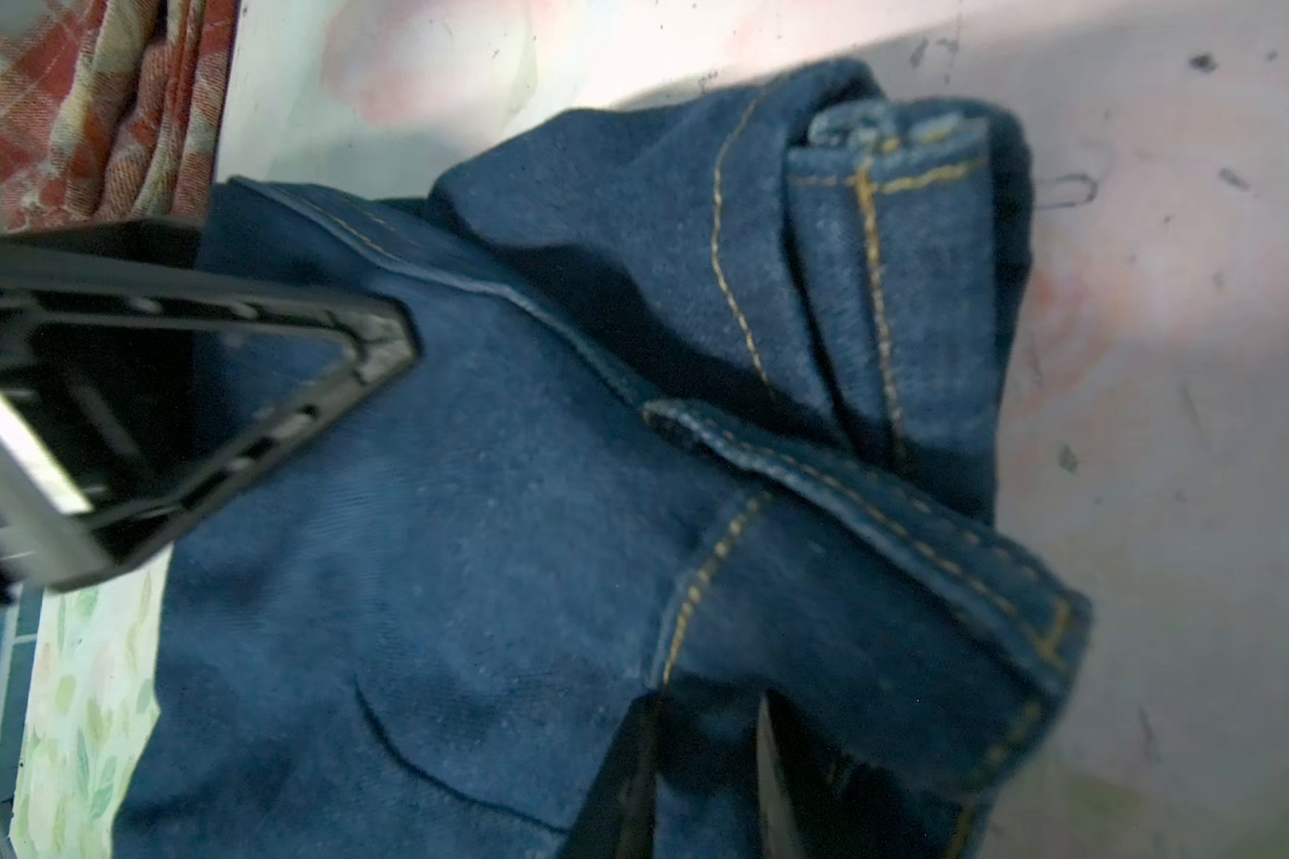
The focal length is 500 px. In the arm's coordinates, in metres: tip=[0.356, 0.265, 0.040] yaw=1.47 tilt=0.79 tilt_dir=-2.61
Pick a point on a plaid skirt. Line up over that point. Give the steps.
Plaid skirt: pixel (101, 95)
Going straight down, the gripper lands at: (693, 720)
Gap right in the picture ≈ -0.354 m
Gap up in the picture ≈ 0.246 m
Picture right, in the arm's axes = (cos(yaw), sin(yaw)) = (cos(1.47), sin(1.47)) = (0.101, 0.995)
Picture up, in the arm's axes = (-sin(yaw), cos(yaw)) = (-0.995, 0.101)
Move = gap right · picture right + gap up · picture up = -0.354 · (0.101, 0.995) + 0.246 · (-0.995, 0.101) = (-0.281, -0.327) m
Goal = tip + move = (0.356, 0.265) + (-0.281, -0.327) = (0.075, -0.062) m
Length of the move = √((-0.281)² + (-0.327)²) = 0.431 m
Already lined up (within 0.02 m)? 0.431 ≥ 0.02, so no
